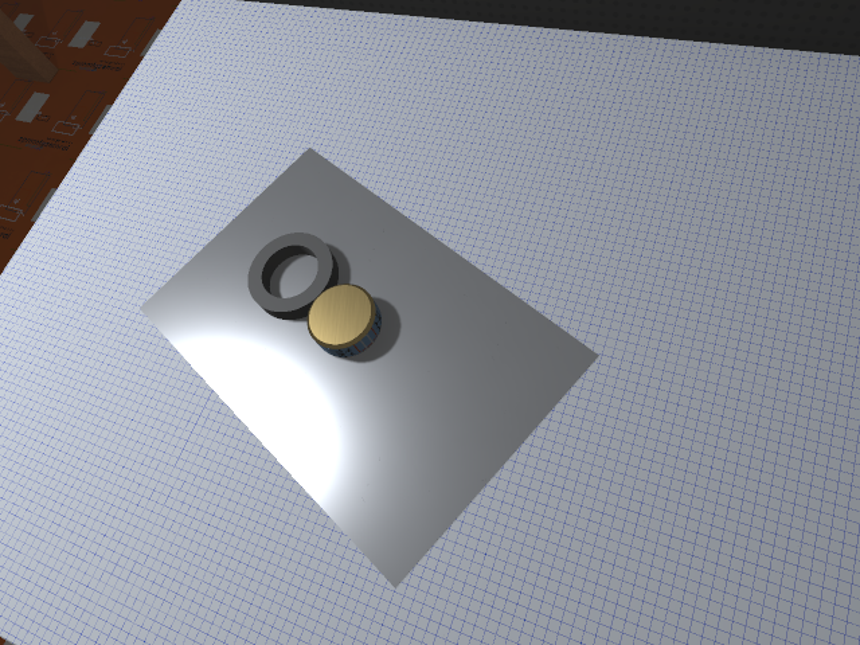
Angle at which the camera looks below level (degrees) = 62°
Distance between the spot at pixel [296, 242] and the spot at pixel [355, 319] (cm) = 15 cm
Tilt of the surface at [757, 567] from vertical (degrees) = 90°
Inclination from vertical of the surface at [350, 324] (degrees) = 90°
